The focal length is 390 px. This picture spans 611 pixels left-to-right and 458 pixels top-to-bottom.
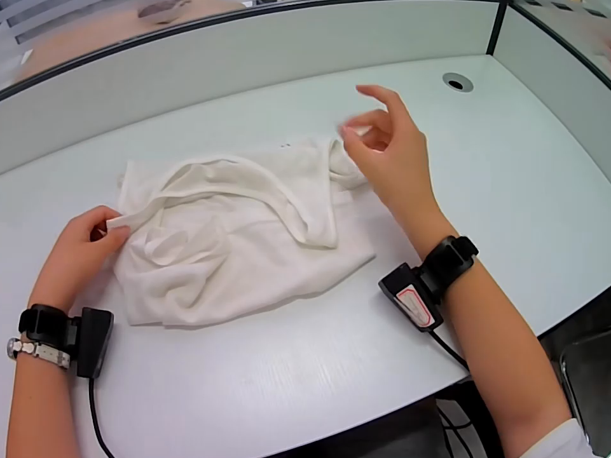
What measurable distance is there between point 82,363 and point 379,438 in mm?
380

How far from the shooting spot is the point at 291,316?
38.3 cm

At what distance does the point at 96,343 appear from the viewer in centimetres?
32.4

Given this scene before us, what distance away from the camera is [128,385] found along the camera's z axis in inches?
12.95

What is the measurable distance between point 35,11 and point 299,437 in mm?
576

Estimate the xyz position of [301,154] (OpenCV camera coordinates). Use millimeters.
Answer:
(-4, -94, 488)

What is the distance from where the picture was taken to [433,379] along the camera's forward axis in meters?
0.345

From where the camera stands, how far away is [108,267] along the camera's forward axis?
0.400m

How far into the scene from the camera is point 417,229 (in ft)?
1.190

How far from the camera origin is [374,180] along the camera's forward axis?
0.380m

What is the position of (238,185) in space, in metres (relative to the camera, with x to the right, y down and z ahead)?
(-0.078, -0.052, 0.458)

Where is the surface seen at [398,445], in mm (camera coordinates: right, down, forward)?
(132, 281, 451)

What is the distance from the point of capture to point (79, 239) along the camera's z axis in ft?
1.146

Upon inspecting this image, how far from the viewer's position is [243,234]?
1.412ft
